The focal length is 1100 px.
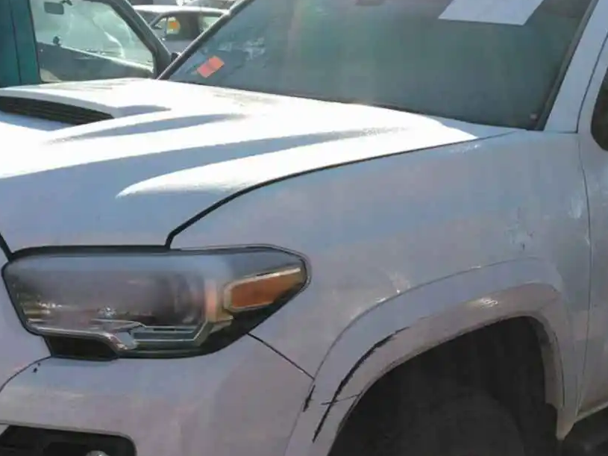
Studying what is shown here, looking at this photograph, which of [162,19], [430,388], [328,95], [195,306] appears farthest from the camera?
[162,19]

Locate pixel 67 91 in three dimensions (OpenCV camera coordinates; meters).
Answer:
(-0.69, -0.39, 3.36)

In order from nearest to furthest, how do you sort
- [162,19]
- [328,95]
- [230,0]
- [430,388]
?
[430,388]
[328,95]
[162,19]
[230,0]

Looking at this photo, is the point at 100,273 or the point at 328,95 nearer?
the point at 100,273

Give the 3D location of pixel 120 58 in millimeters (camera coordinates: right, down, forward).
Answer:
(-1007, -928, 6338)

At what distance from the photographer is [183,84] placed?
152 inches

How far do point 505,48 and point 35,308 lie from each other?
1.77 metres

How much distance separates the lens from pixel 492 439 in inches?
112

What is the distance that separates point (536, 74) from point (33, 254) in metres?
1.66

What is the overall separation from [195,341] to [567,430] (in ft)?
4.90

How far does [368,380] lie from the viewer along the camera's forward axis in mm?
2406

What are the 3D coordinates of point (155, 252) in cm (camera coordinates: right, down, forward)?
(-30, 5, 226)

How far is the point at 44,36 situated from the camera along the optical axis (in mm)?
5914

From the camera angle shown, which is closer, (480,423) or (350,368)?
(350,368)

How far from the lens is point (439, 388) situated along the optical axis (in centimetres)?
274

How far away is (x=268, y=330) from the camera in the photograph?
7.44 feet

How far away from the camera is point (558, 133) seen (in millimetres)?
3073

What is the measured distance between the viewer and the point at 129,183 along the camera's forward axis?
2.41 m

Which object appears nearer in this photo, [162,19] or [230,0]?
[162,19]

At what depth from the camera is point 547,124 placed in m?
3.10

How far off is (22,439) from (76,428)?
0.16 meters

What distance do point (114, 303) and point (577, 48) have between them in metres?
1.73

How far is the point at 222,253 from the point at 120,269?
0.21 meters
